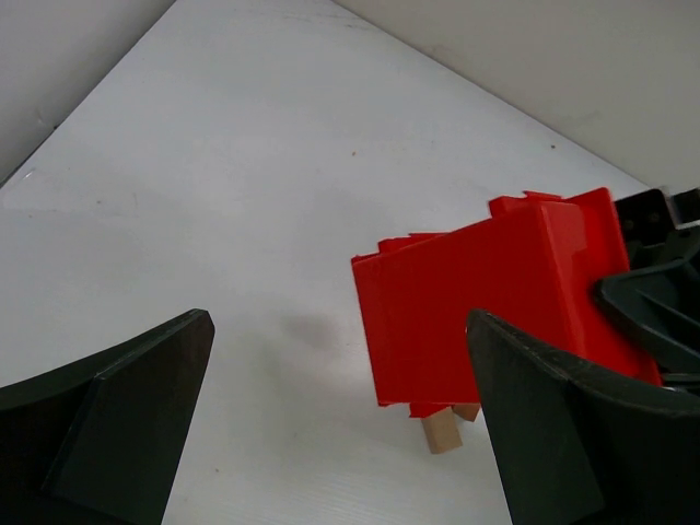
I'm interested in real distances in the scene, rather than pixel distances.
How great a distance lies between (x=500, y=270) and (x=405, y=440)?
10.13 inches

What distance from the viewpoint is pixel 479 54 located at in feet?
2.077

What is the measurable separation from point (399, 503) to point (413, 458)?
0.137 feet

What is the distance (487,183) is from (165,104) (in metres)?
0.417

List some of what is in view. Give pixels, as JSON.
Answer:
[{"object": "red bin", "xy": [492, 305]}]

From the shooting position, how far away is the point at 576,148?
70.4 centimetres

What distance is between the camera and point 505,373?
112 millimetres

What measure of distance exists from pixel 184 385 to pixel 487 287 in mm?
159

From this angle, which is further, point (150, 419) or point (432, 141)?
point (432, 141)

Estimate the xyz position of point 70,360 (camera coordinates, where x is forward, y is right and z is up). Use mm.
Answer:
(343, -229, -74)

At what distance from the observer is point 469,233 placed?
233 mm

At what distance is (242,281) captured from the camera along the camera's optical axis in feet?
1.371

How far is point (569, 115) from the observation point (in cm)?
67.2

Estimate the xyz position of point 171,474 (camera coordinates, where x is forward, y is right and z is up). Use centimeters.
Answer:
(11.8, -5.1, -5.7)

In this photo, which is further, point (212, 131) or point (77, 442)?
point (212, 131)

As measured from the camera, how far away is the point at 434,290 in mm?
250

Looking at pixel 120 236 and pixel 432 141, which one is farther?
pixel 432 141

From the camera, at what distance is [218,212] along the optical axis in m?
0.437
